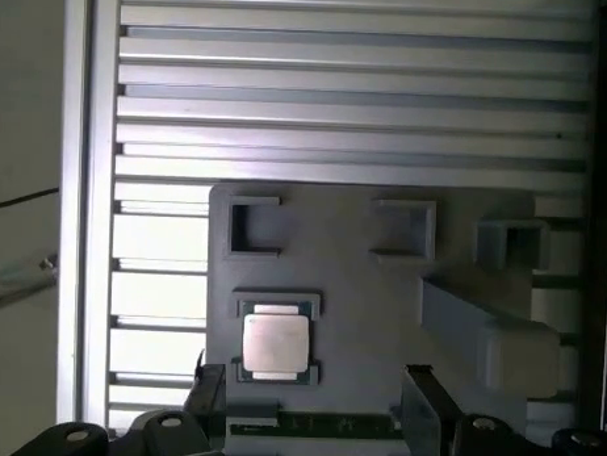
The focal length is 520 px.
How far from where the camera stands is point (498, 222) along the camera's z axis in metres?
0.321

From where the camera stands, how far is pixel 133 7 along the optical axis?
0.343 m

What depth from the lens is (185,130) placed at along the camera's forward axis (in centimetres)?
34.8

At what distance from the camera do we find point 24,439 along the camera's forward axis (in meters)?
1.177

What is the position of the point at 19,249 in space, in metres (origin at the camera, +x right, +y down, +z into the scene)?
(-0.657, 0.049, 1.160)

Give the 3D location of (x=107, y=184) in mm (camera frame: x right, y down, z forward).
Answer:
(-134, -30, 347)

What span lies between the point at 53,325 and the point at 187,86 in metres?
1.013

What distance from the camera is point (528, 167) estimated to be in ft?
1.176

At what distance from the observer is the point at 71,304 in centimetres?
34.8

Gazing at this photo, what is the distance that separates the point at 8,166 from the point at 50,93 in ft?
0.632

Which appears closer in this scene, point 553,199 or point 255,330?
point 255,330

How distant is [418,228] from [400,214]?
0.022 m

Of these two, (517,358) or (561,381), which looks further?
(561,381)

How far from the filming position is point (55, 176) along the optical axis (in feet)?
3.800

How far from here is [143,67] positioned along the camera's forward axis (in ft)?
1.132

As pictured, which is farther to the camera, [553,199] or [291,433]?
[553,199]

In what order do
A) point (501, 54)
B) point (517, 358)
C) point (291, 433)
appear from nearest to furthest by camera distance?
point (517, 358), point (291, 433), point (501, 54)

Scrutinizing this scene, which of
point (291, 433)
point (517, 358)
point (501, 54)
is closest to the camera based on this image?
point (517, 358)

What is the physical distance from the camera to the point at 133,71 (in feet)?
1.132

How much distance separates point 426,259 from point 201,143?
0.542 feet

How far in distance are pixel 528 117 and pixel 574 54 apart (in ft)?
0.171

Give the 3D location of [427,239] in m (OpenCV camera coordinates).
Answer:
(0.073, 0.007, 0.313)

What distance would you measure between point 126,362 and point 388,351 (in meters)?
0.180
